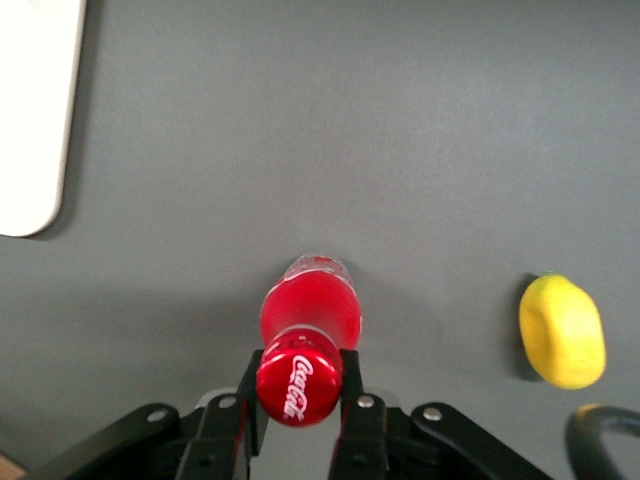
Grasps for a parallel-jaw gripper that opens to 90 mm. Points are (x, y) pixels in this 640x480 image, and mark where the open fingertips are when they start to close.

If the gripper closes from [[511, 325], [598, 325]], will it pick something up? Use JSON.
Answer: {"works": true}

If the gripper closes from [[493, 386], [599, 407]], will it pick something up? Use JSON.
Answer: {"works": false, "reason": "misses"}

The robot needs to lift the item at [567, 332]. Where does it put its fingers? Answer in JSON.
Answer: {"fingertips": [[530, 379], [577, 275]]}

